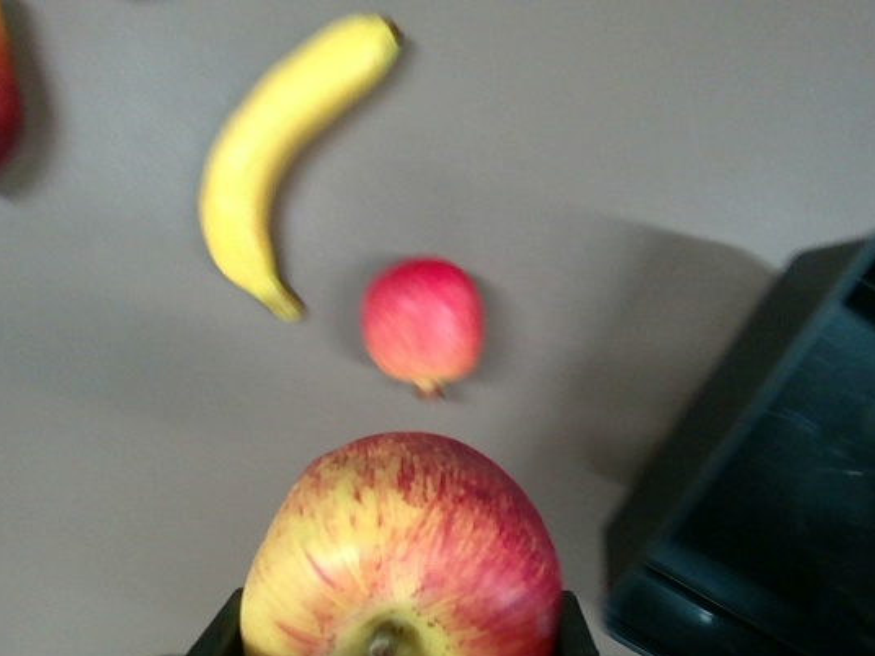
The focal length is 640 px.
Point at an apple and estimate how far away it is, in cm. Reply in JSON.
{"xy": [402, 594], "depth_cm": 12.2}
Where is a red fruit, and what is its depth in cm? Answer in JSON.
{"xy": [421, 309], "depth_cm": 35.8}
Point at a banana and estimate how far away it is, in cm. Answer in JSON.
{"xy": [297, 98], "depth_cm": 36.9}
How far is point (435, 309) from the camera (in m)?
0.36
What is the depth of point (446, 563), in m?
0.12
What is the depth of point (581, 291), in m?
0.42
